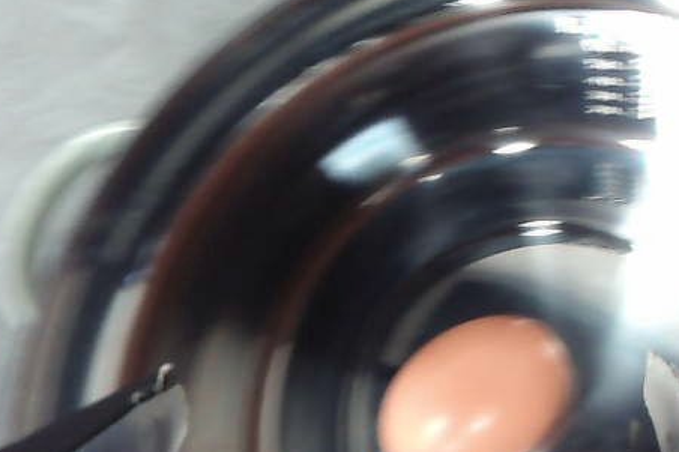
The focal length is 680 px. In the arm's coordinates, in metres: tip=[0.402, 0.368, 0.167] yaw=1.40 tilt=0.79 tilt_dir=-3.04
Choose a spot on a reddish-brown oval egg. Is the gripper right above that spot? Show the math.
Reddish-brown oval egg: at (478, 403)
Where the gripper would land: (473, 425)
Error right in the image ≈ 0.002 m
Error up in the image ≈ 0.006 m
Image right, in the arm's axes = (cos(yaw), sin(yaw)) = (cos(1.40), sin(1.40)) = (0.170, 0.985)
Image up, in the arm's axes = (-sin(yaw), cos(yaw)) = (-0.985, 0.170)
Move = error right × image right + error up × image up = 0.002 × (0.170, 0.985) + 0.006 × (-0.985, 0.170) = (-0.006, 0.003) m
New position = tip + move = (0.402, 0.368) + (-0.006, 0.003) = (0.396, 0.371) m
Length of the move = √((-0.006)² + 0.003²) = 0.007 m
Lined up (within 0.02 m)? 0.007 < 0.02, so yes
